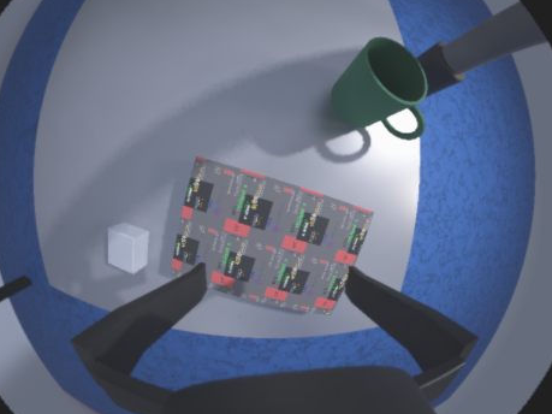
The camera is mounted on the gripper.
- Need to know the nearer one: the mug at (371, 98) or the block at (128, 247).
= mug
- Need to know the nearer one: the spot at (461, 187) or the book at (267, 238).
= book at (267, 238)
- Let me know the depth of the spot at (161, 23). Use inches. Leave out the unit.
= 7.5
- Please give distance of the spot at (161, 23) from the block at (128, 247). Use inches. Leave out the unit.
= 13.5
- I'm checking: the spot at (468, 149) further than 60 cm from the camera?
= yes
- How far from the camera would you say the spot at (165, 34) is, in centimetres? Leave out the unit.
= 19.5
